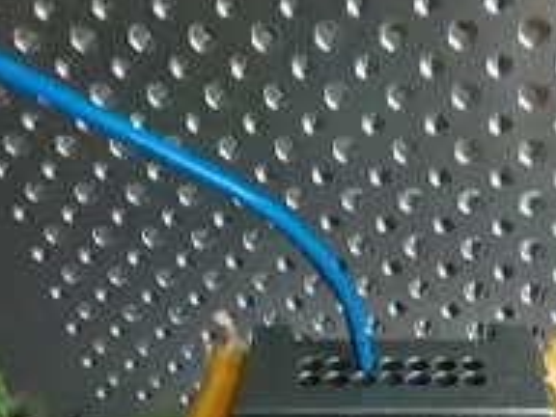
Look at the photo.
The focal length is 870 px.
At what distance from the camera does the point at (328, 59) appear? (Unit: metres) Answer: The depth is 0.268 metres.
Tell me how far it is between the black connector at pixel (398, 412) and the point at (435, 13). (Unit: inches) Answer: About 6.3 inches, straight-line.
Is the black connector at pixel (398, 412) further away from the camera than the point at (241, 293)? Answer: no
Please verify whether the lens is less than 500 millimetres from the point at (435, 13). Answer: yes
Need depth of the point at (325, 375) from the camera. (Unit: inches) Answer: The point at (325, 375) sits about 5.0 inches away.
